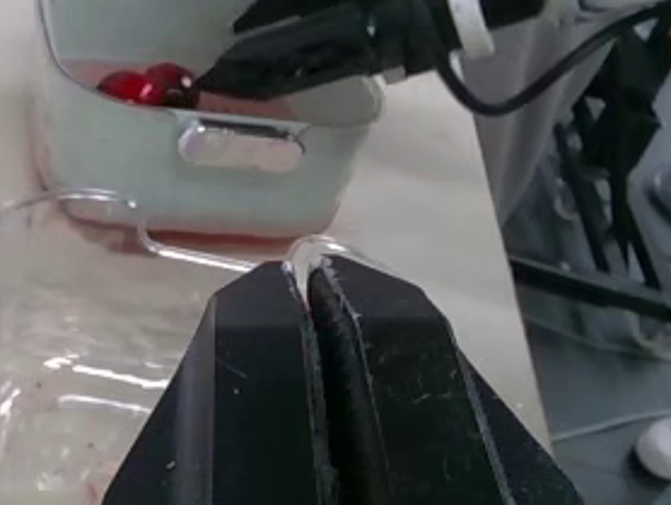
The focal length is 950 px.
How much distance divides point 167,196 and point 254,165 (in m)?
0.039

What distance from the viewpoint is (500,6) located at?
0.363 meters

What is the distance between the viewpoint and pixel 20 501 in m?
0.286

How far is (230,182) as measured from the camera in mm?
389

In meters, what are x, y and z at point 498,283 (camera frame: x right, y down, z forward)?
(0.074, 0.014, 0.454)

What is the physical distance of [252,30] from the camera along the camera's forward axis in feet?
1.442

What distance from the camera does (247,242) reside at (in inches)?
16.64

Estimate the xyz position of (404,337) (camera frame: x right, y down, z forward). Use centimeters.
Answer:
(0.5, 0.6, 7.5)

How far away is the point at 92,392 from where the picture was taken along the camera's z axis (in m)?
0.331

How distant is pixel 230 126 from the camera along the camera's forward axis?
366 millimetres

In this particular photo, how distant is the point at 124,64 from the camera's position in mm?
498

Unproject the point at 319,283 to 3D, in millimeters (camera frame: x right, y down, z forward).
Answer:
(-2, 3, 85)

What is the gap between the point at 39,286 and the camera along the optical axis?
357 millimetres

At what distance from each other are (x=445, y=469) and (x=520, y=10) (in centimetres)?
32.5

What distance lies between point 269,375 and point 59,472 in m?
0.252
